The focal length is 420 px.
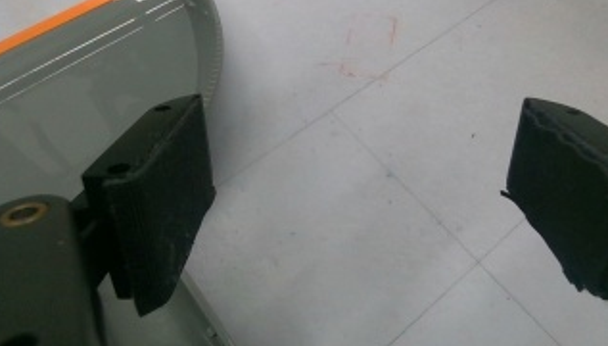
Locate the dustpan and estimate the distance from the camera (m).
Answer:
(33,114), 0.208 m

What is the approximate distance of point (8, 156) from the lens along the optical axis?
19.8cm

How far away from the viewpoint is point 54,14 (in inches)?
9.47

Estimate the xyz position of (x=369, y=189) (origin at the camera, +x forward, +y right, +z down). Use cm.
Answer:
(17.7, 2.8, 0.7)

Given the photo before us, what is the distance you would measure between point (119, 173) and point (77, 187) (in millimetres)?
130

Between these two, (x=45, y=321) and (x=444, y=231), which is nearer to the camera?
(x=45, y=321)

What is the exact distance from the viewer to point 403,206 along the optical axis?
0.172 metres

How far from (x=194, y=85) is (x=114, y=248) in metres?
0.142

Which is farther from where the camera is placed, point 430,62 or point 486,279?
point 430,62

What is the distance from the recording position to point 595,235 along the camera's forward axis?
0.073m

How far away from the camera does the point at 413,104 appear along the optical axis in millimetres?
194

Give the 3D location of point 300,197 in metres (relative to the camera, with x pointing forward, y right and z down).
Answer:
(0.178, -0.001, 0.010)

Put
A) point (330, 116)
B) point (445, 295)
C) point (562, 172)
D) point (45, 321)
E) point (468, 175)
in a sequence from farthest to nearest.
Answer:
point (330, 116) > point (468, 175) > point (445, 295) > point (562, 172) > point (45, 321)

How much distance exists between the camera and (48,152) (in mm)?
198

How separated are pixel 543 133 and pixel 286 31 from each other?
163 mm

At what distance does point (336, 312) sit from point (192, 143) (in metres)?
0.091

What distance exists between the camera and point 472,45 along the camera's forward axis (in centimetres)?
20.6

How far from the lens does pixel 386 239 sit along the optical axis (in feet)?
0.546
